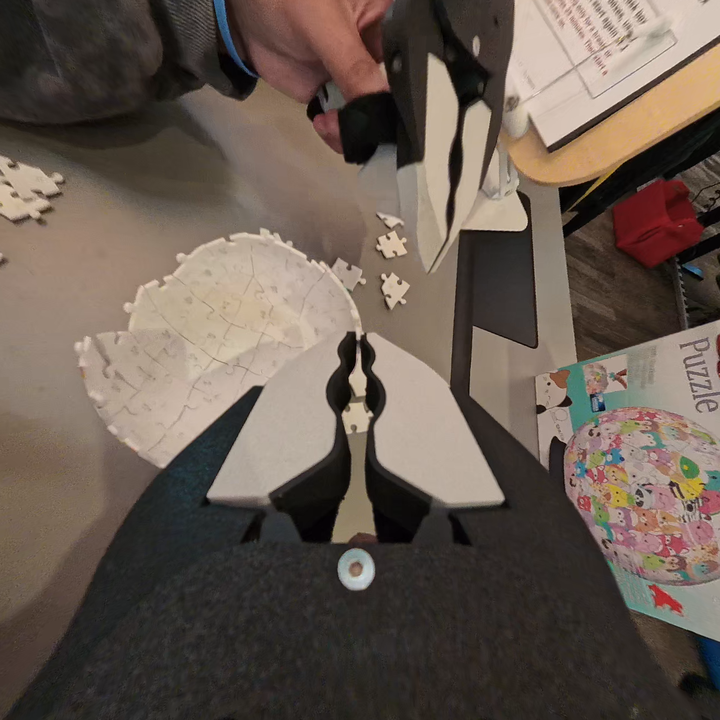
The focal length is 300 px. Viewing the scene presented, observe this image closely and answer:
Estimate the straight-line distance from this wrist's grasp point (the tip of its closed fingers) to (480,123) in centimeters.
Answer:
14.0

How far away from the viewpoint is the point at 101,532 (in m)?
0.174

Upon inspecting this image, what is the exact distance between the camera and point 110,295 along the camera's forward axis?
0.213 m

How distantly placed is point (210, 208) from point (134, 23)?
10.8 cm

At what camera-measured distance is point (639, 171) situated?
2.144 feet

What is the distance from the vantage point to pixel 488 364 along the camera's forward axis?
320 mm

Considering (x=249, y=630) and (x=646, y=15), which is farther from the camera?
(x=646, y=15)

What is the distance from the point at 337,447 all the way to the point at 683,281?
117.78 inches

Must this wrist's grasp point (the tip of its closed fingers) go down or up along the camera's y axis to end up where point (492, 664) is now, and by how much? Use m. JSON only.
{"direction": "down", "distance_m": 0.051}

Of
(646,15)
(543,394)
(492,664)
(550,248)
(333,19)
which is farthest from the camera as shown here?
(550,248)

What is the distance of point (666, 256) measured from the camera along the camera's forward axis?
6.208 feet

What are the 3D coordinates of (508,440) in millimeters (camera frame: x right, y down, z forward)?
(38, 20, 77)

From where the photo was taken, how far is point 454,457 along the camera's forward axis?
73mm

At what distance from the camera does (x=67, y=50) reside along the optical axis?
175 mm

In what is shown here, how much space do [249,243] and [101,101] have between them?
0.528 feet

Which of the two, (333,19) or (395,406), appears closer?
(395,406)

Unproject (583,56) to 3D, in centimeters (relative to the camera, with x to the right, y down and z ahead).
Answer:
(16.2, -22.0, 21.9)

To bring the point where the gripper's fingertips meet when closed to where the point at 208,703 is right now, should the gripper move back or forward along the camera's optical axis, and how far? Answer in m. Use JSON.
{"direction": "back", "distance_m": 0.106}

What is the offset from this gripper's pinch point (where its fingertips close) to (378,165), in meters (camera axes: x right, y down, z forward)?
(0.011, -0.099, 0.027)

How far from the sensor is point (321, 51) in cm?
15.6

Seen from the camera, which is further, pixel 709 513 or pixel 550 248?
pixel 550 248

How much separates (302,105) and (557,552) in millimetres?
441

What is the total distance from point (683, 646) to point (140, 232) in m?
2.013

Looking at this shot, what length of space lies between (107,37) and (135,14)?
0.85 inches

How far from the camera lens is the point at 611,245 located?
190.8 cm

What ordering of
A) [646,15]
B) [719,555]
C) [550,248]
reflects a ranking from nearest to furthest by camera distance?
[719,555], [646,15], [550,248]

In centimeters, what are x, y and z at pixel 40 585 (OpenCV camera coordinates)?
(-16.8, 11.8, 15.9)
